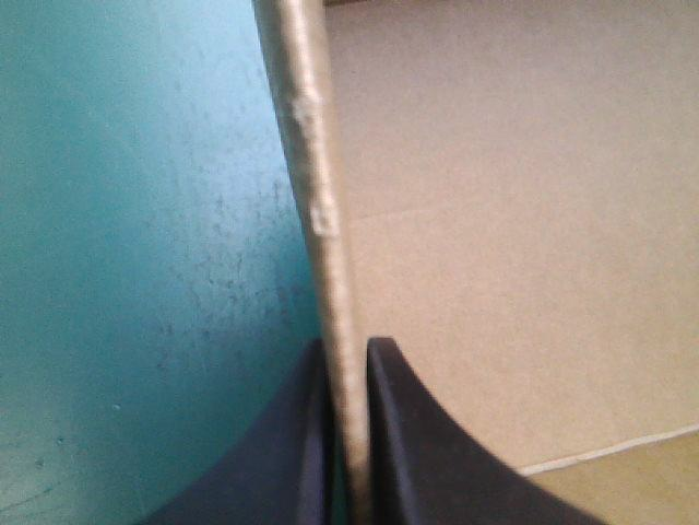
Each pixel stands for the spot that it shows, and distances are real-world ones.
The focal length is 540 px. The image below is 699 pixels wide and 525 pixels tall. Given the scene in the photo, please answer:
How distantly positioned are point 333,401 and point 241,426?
20.4 centimetres

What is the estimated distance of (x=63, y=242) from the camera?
11.22 inches

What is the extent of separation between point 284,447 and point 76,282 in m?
0.244

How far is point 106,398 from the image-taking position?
273 mm

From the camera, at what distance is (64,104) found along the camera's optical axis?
0.300 metres

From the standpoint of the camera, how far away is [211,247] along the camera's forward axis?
0.295 m

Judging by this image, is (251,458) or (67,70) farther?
(67,70)

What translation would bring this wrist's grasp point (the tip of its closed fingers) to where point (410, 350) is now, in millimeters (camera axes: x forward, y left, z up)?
(70, -21, -9)

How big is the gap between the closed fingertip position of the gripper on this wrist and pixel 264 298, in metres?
0.180

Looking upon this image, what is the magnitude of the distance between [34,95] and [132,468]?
8.04 inches

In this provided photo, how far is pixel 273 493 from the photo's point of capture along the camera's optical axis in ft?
0.210

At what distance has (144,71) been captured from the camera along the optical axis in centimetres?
31.0

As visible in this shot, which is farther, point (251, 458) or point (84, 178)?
point (84, 178)

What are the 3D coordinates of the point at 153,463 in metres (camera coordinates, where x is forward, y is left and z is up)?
(0.271, 0.095, -0.113)

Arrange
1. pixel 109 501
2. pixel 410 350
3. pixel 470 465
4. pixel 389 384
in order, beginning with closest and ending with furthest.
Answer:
pixel 470 465 < pixel 389 384 < pixel 410 350 < pixel 109 501

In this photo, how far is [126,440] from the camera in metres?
0.271

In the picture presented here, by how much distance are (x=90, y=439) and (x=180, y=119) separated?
0.173m

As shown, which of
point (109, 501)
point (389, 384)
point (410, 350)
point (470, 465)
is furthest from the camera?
point (109, 501)

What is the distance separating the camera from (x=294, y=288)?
0.297 m

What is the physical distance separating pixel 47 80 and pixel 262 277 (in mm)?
161

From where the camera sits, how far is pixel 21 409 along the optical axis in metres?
0.267

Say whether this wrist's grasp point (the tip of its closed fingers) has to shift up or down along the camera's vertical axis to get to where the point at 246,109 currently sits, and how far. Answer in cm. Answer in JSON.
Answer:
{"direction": "up", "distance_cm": 10.4}

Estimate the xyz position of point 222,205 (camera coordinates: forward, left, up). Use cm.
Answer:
(30.1, 6.8, 1.7)

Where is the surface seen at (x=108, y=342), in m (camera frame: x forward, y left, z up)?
(0.278, 0.121, -0.055)

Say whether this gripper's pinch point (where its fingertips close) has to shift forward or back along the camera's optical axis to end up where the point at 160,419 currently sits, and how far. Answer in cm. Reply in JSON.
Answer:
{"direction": "forward", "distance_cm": 15.5}

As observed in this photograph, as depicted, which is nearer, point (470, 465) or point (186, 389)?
point (470, 465)

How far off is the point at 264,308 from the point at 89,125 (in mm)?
140
